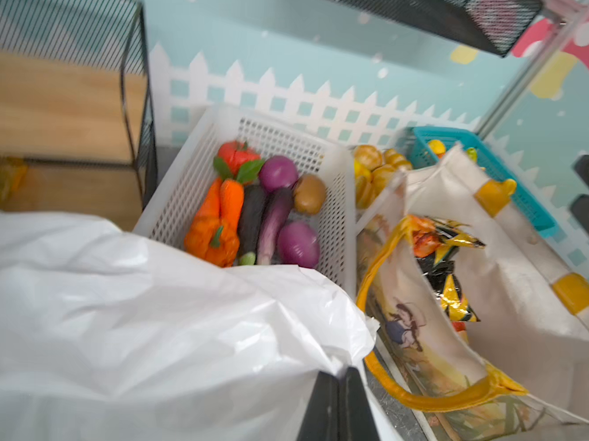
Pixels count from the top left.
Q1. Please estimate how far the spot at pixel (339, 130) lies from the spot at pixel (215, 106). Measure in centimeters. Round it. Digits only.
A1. 30

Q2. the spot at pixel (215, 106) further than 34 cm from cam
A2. Yes.

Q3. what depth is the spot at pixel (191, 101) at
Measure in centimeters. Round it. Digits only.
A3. 59

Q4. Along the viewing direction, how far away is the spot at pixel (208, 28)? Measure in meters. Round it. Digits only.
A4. 0.50

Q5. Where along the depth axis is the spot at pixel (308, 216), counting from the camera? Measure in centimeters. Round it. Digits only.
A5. 56

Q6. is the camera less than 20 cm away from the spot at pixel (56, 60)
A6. No.

